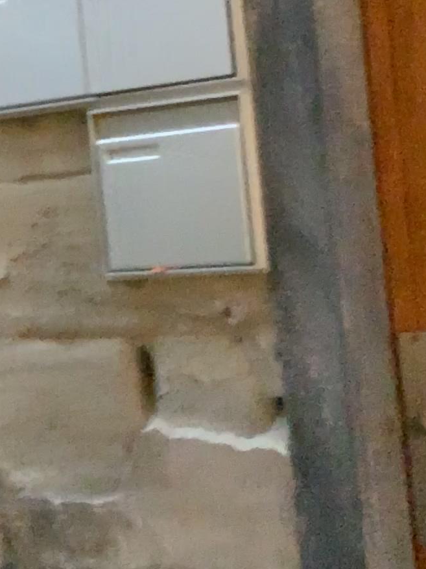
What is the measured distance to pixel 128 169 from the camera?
6.38 feet

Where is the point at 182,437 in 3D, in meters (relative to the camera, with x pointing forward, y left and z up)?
(2.01, 0.06, -0.29)

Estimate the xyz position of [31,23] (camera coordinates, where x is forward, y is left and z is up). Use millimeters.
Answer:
(2008, 357, 515)

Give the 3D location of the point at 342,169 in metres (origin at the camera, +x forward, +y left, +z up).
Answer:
(1.84, -0.23, 0.20)

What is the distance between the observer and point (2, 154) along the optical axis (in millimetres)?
2109

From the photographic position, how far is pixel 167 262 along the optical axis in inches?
75.8

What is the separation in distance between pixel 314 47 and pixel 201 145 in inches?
10.4

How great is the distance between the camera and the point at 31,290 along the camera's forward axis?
2112 mm

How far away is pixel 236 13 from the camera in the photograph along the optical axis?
1824 mm

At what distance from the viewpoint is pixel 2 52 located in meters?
2.04

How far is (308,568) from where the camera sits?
6.27 feet

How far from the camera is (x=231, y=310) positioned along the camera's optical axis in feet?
6.36

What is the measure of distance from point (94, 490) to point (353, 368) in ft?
1.97

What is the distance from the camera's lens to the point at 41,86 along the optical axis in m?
1.98
